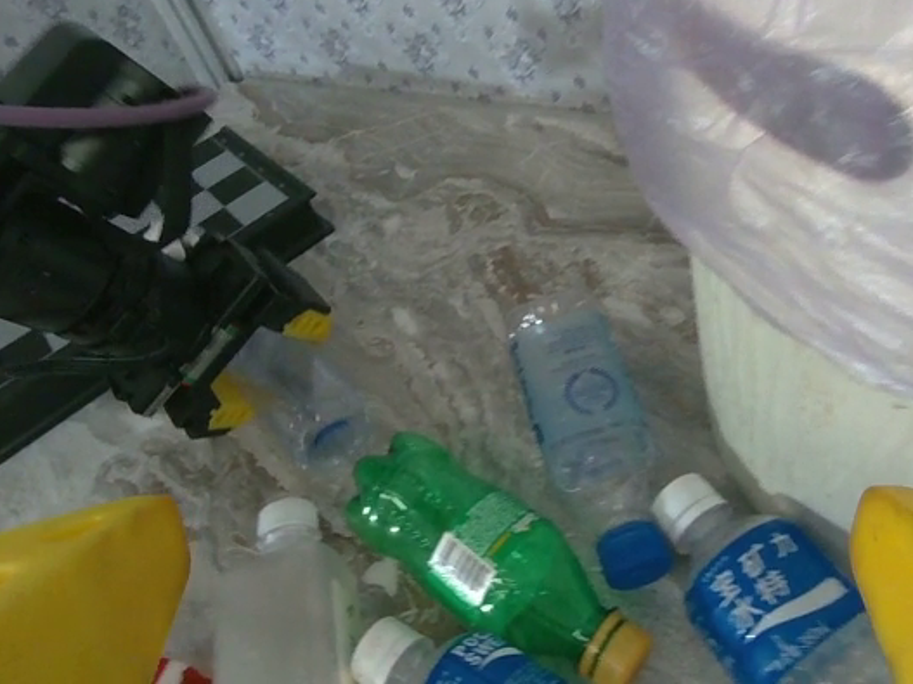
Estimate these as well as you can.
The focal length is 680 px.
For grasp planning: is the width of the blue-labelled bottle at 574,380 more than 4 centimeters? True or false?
true
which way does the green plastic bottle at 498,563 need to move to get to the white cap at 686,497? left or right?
right
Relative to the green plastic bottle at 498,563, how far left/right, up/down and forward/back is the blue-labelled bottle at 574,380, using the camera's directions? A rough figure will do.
4 centimeters to the right, then 7 centimeters up, then 6 centimeters forward
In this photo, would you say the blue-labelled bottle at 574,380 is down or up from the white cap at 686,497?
up
